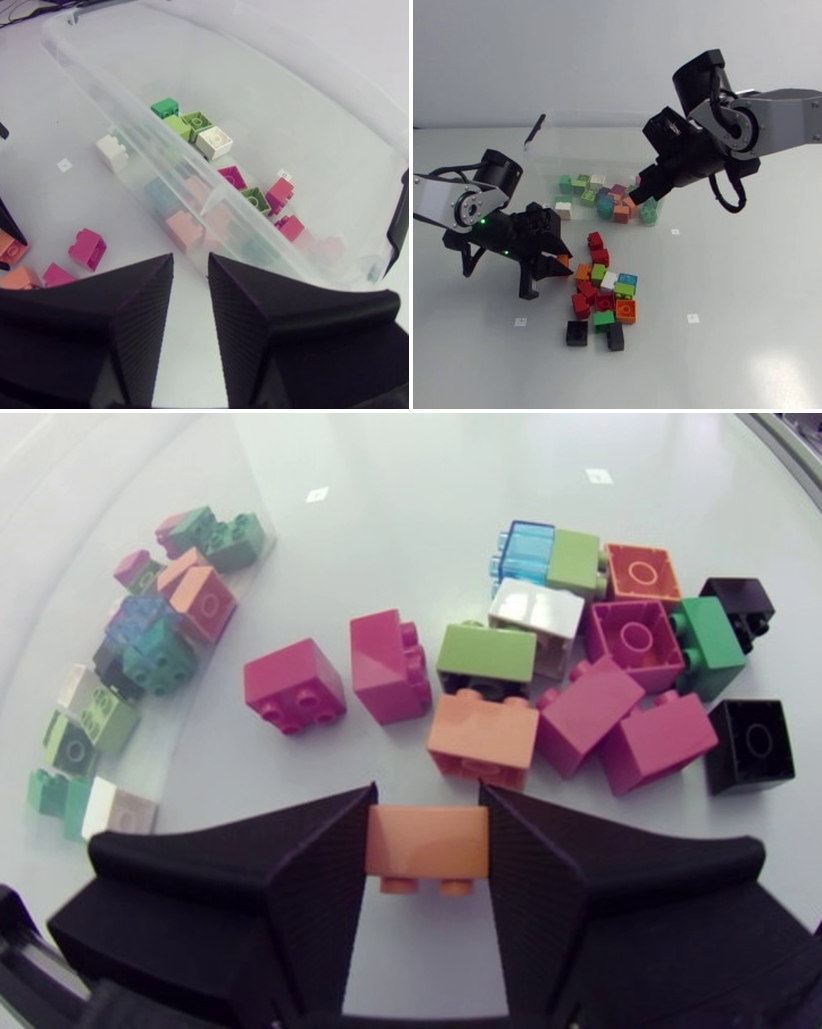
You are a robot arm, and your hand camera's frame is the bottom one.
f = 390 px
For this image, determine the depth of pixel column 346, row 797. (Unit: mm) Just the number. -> 89
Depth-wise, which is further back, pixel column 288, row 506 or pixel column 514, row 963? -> pixel column 288, row 506
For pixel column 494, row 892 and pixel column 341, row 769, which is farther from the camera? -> pixel column 341, row 769
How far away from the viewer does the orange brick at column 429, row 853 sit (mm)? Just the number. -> 94
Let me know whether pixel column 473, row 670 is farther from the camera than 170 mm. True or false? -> False.
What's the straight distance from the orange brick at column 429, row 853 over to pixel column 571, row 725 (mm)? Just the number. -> 56
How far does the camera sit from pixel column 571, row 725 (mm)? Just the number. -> 109
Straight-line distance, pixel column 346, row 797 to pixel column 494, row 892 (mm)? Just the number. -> 43
